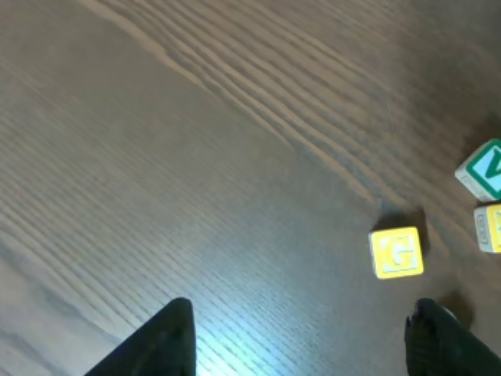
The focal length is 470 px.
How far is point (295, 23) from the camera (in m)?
0.363
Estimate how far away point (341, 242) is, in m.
0.335
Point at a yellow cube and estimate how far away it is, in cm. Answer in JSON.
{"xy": [395, 244], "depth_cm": 30.3}
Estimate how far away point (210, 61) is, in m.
0.364
